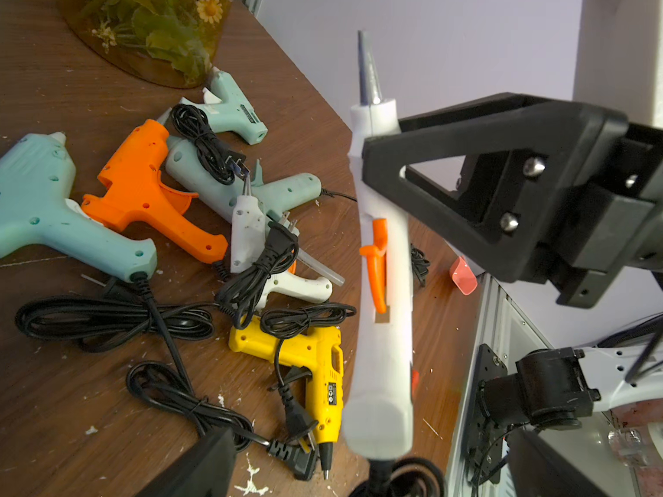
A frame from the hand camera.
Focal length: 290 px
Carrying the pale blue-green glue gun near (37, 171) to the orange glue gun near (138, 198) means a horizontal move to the right in the frame.
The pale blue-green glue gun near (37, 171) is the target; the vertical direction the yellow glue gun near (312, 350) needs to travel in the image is up.
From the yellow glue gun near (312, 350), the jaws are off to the right as seen in the photo.
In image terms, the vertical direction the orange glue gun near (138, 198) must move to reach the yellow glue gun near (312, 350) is down.
